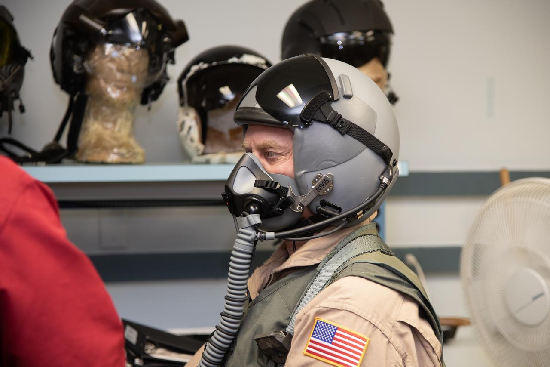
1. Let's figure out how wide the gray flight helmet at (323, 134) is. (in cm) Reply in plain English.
The width of the gray flight helmet at (323, 134) is 22.3 cm.
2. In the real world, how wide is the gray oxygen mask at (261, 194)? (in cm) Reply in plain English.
Measured across, the gray oxygen mask at (261, 194) comes to 9.3 cm.
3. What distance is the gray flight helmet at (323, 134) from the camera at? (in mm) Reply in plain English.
The depth of the gray flight helmet at (323, 134) is 1291 mm.
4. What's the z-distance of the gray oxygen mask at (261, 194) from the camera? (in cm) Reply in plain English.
The camera sees the gray oxygen mask at (261, 194) at a depth of 130.4 cm.
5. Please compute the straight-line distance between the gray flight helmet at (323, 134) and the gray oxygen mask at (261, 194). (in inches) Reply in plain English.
The gray flight helmet at (323, 134) and the gray oxygen mask at (261, 194) sit about 5.7 in from each other.
